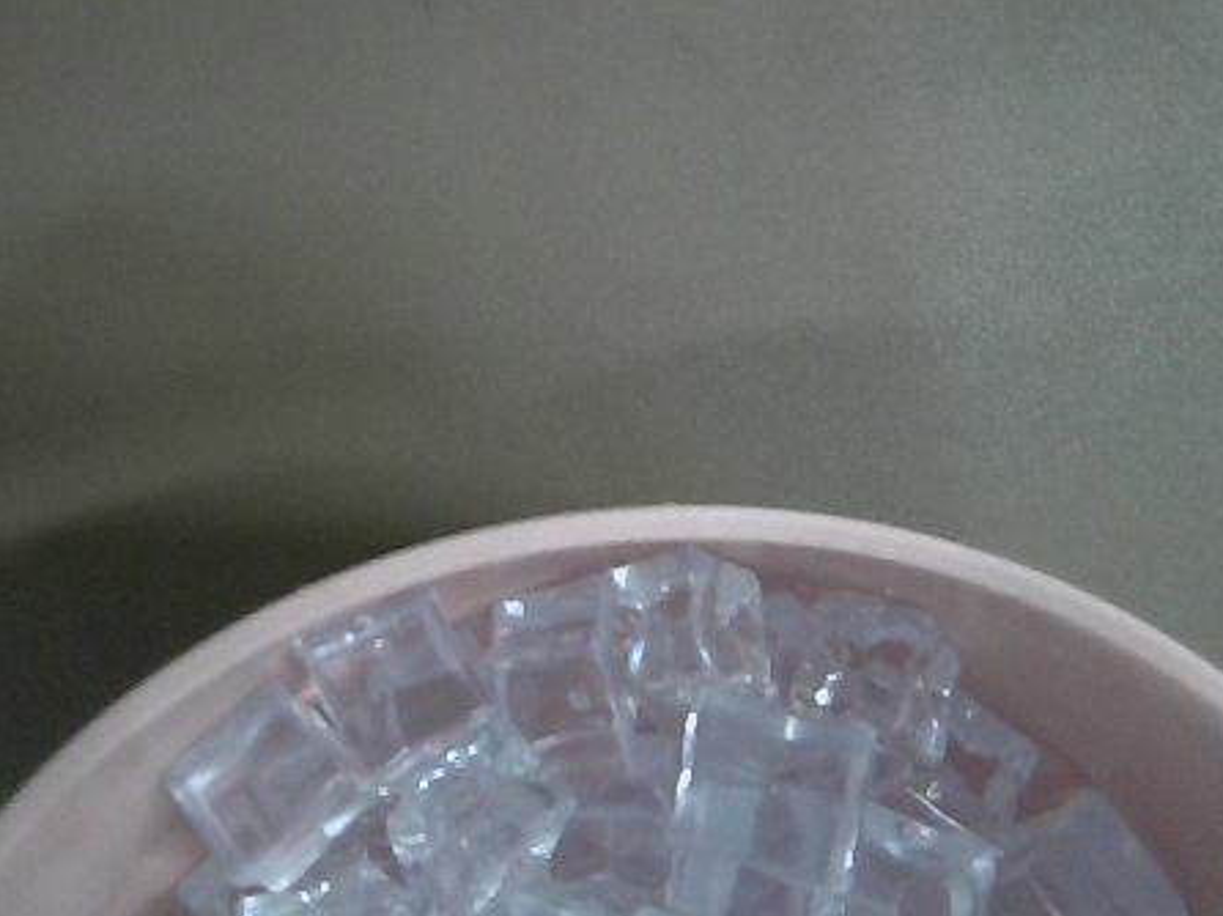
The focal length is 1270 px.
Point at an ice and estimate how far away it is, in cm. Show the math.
Location: (267, 788)
Opposite edges: (208, 845), (330, 734)
Apparent size = sqrt((330 - 208)**2 + (845 - 734)**2) = 165 px
Physical size ~ 2.6 cm
Distance from the camera = focal length * physical size / apparent size = 1270 * 2.6 / 165 = 20.0 cm
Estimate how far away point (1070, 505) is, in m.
0.238
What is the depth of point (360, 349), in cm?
23.5
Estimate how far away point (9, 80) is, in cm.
23.1
